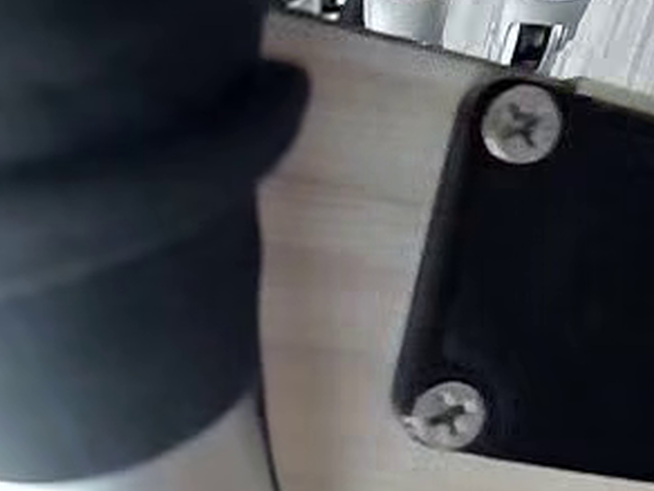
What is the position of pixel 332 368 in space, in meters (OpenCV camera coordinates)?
(0.001, 0.014, 0.078)

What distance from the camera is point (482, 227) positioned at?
0.077m

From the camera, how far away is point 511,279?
0.257 ft

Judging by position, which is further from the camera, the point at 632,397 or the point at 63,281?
the point at 632,397

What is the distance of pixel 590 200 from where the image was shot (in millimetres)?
78

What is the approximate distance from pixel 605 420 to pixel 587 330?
0.47 inches

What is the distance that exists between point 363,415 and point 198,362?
27 millimetres

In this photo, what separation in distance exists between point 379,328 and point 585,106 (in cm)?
3.4

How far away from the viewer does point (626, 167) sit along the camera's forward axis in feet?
0.257

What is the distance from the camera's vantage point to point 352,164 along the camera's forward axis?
0.248ft

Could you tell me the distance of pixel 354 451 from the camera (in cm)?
7.9

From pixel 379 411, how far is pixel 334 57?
0.132 ft

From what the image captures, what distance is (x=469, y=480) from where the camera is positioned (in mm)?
81

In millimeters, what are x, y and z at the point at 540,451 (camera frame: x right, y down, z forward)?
(26, 25, 81)

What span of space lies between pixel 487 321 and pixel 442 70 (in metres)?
0.029

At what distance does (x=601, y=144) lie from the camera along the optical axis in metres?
0.078

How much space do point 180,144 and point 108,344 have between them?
0.056 ft

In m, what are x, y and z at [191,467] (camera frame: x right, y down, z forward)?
(-0.013, 0.021, 0.061)

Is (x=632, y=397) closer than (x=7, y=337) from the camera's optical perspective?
No

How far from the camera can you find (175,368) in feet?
0.189
